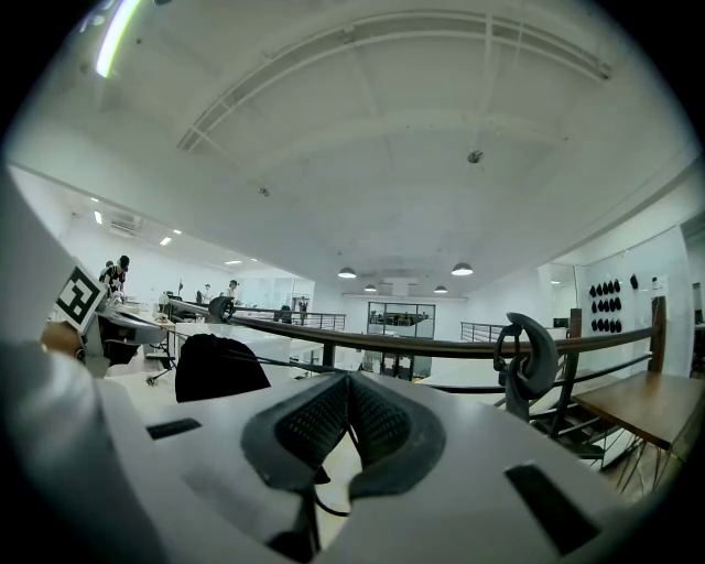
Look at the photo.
Find the distance between pixel [225, 240] and pixel [310, 185]. In metres, please. 1.87
How far are pixel [253, 188] and pixel [215, 171] from each other? In metres, please. 0.75
Pixel [415, 238] and pixel [419, 180]: distance? In metres, please. 1.74
Say the depth of pixel [419, 180]. In metres, please. 2.42
Compute the depth of pixel [215, 171] in camera coordinates. In metres, please. 1.90
